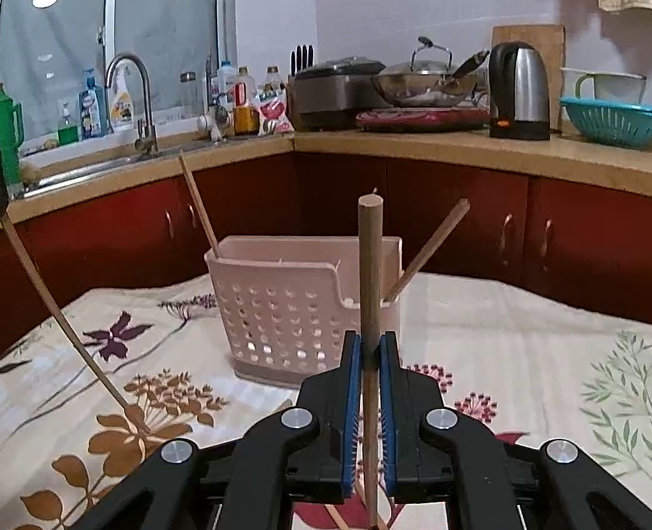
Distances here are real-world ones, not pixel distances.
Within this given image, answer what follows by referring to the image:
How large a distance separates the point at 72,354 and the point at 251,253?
33.5cm

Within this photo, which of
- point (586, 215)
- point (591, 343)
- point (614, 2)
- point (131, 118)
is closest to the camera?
point (591, 343)

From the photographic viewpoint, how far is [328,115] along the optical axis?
45.16 inches

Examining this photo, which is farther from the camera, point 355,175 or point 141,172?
point 355,175

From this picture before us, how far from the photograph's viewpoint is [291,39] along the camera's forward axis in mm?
1581

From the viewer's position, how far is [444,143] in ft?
2.39

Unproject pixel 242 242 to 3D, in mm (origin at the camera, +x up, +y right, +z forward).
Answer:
(23, -88, 400)

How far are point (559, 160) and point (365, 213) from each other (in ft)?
1.94

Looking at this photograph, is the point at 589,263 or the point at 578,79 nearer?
the point at 589,263

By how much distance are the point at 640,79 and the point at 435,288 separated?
765mm

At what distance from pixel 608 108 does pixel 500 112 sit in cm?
25.9

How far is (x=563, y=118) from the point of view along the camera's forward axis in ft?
2.89

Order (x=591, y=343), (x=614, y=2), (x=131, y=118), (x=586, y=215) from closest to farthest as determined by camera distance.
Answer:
(x=591, y=343)
(x=586, y=215)
(x=614, y=2)
(x=131, y=118)

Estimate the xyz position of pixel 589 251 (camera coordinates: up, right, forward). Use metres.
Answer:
(0.018, 0.452, 0.551)

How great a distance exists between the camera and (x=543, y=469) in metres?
0.06

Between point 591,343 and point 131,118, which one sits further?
point 131,118

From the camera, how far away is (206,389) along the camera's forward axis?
15.78 inches

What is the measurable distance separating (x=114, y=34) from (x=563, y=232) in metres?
1.75

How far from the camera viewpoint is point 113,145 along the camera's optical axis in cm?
124.5

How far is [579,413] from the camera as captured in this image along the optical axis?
29.2 cm

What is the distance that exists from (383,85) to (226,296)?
870 mm

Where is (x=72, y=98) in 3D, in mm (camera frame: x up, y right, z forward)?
(593, -972, 1109)

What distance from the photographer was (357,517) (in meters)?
0.24
